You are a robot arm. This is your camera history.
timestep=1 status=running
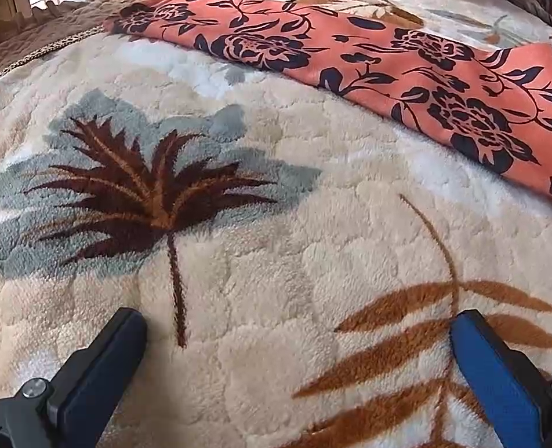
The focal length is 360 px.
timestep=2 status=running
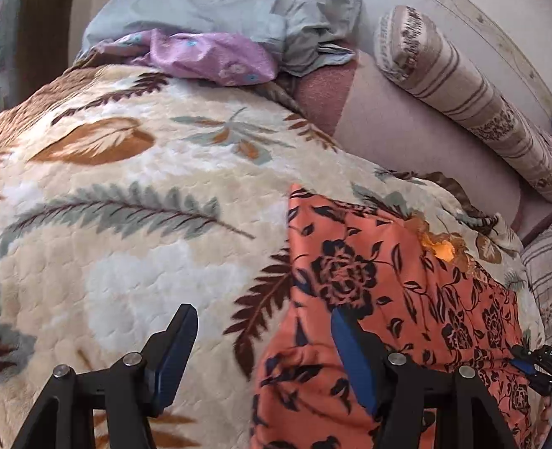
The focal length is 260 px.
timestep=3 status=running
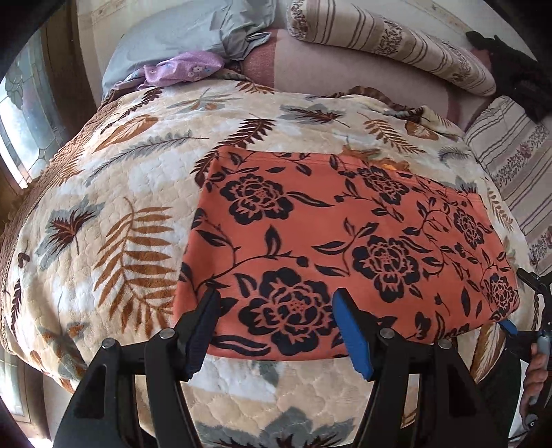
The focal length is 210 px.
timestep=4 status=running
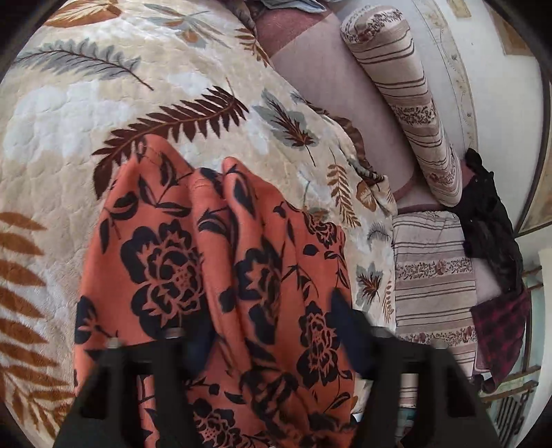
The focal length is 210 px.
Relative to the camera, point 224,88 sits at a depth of 22 centimetres.
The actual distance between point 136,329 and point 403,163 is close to 78 centimetres.
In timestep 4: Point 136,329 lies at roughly 10 centimetres from the camera.
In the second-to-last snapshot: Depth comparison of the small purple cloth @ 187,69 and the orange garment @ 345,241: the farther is the small purple cloth.
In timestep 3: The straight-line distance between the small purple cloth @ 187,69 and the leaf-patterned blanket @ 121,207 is 43 centimetres.
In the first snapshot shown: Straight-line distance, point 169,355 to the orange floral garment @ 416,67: 22 centimetres.
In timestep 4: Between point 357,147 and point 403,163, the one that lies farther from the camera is point 403,163.
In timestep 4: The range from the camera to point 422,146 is 45 centimetres.
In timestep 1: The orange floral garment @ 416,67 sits 21 centimetres from the camera.
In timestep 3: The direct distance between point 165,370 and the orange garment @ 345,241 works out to 18 centimetres.
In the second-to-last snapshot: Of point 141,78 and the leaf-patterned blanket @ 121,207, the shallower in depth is the leaf-patterned blanket @ 121,207.
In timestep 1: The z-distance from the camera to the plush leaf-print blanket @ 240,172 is 14 centimetres.
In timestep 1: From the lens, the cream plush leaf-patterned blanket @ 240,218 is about 13 centimetres away.
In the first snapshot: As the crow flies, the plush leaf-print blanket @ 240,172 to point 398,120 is 9 centimetres.
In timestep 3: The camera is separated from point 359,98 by 48 centimetres.
